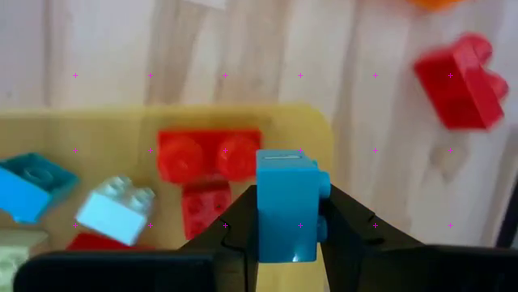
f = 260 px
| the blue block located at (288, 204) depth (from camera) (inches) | 3.2 |
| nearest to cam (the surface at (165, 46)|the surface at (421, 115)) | surface at (165, 46) |
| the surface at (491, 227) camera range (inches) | 9.5 |
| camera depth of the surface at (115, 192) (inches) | 5.7 |
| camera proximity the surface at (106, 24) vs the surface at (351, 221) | surface at (351, 221) |
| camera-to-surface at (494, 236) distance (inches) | 9.6 |
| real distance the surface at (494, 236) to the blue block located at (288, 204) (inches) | 10.8 |
